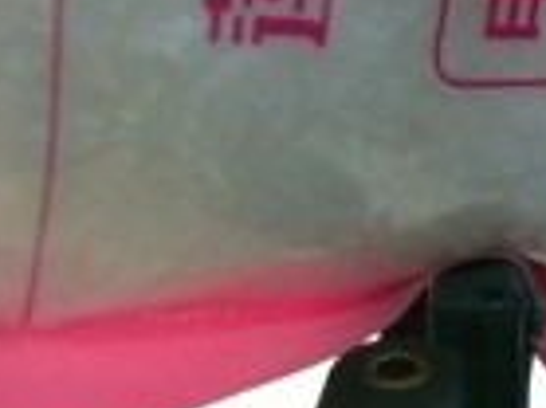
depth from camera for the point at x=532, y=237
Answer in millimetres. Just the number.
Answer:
82
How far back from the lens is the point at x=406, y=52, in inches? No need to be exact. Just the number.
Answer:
3
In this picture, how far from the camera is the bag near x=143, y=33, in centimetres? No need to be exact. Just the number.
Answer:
6
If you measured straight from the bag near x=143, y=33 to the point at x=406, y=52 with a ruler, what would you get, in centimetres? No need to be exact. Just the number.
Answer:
2
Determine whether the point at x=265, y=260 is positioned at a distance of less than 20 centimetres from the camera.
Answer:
yep
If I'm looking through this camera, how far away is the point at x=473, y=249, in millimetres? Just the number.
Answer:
82
